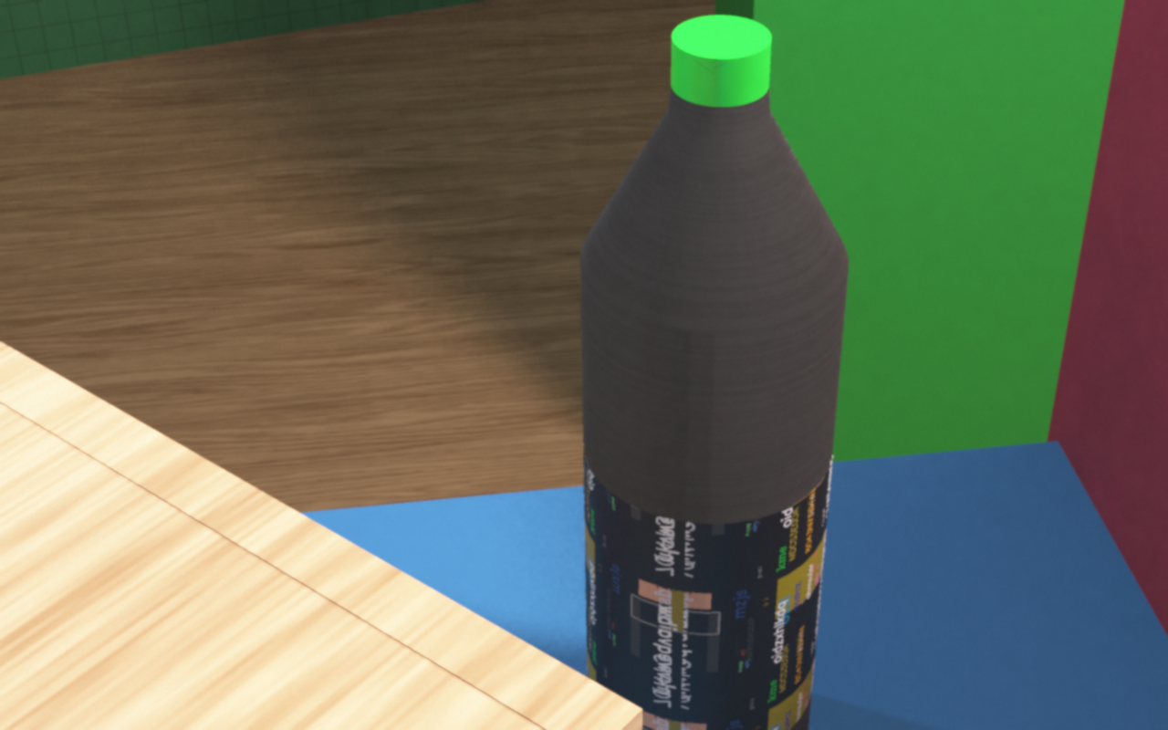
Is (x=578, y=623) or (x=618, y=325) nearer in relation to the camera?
(x=618, y=325)

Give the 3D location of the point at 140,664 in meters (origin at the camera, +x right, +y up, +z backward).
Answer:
(-0.099, -0.067, -0.400)

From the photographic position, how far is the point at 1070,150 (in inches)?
67.46

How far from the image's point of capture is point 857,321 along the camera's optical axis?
1799 mm

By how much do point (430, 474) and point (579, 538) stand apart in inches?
50.29

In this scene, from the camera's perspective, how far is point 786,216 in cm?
55.3

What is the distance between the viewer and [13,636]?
408 mm

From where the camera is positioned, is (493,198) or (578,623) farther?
(493,198)

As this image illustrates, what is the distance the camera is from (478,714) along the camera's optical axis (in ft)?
1.269

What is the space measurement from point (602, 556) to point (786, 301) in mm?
130

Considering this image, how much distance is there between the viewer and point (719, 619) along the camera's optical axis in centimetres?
62.2

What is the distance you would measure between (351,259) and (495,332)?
0.275 m

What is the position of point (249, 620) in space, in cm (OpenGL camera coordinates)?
(-7.7, -5.9, -41.1)

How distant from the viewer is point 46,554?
431mm

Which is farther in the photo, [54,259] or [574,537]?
[54,259]

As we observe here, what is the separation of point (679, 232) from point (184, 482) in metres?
0.177

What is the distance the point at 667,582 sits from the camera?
0.615m
